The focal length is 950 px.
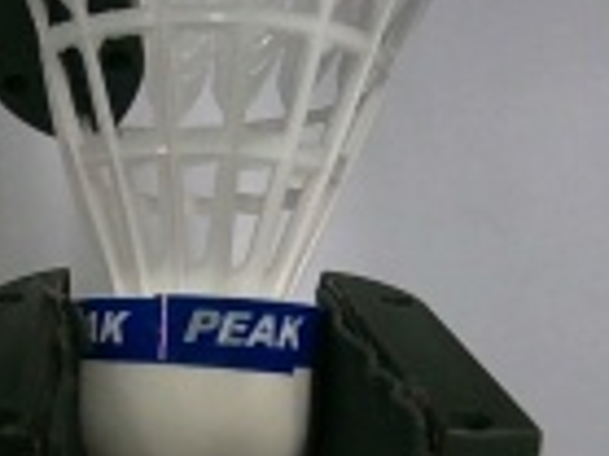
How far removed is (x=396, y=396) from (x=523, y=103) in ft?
0.491

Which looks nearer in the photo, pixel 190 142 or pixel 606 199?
pixel 190 142

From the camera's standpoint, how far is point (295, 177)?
3.60 inches

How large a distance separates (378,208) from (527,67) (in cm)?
4.6

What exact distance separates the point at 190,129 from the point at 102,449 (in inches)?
1.33

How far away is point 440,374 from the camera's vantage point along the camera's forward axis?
0.086 meters

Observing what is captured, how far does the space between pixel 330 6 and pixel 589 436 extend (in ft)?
0.461

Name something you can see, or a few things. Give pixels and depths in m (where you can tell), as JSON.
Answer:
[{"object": "blue PEAK band", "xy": [199, 326]}, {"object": "white shuttlecock", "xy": [208, 146], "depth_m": 0.087}]

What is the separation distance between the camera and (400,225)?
21.2 centimetres

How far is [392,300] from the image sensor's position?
0.341ft

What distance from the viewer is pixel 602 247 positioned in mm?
213

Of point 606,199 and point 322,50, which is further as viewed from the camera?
point 606,199

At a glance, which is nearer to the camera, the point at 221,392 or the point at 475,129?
the point at 221,392

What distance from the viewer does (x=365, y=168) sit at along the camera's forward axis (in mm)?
215

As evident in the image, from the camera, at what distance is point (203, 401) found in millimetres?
92

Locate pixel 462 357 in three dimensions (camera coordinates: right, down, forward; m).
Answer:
(0.014, 0.012, 0.091)

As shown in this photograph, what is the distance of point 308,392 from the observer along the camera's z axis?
9.8 centimetres

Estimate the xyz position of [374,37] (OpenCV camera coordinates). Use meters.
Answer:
(0.006, -0.016, 0.088)
